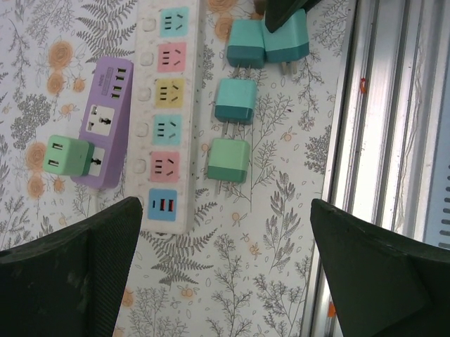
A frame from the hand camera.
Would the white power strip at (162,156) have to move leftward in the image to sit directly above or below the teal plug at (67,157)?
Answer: yes
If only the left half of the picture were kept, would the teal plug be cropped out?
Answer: no
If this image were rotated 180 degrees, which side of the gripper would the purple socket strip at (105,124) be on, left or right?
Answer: right
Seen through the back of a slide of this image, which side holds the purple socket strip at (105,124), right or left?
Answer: right
